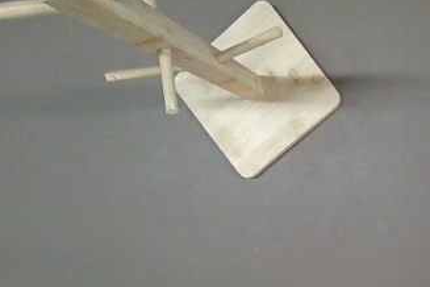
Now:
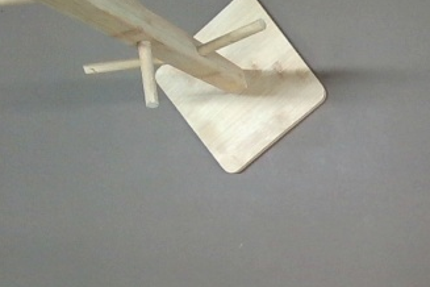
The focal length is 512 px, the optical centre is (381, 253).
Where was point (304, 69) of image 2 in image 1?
[319, 75]
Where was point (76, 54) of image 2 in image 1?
[98, 62]
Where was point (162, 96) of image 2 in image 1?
[180, 103]
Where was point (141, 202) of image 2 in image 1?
[158, 206]
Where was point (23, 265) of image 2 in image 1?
[43, 268]
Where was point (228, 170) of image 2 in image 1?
[244, 175]
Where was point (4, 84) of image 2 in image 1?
[27, 92]
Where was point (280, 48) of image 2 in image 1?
[296, 54]
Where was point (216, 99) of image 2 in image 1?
[232, 105]
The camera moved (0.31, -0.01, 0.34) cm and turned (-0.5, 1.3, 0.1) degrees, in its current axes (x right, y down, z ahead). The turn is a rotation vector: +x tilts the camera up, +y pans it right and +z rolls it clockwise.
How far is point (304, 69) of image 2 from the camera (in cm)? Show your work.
Match in image 1: (319, 75)
Lens distortion: small
Without the rotation = (319, 75) rotated by (0.5, -1.3, -0.1) degrees = (307, 70)
Parallax in x = 307 - 304 = 3 px, too small to triangulate
Depth by eye ≈ 61.4 cm
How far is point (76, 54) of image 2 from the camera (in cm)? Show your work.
Match in image 1: (98, 62)
Lens distortion: small
Without the rotation = (98, 62) rotated by (0.5, -1.3, -0.1) degrees = (81, 55)
Parallax in x = 81 - 76 = 5 px, too small to triangulate
Depth by eye ≈ 64.8 cm
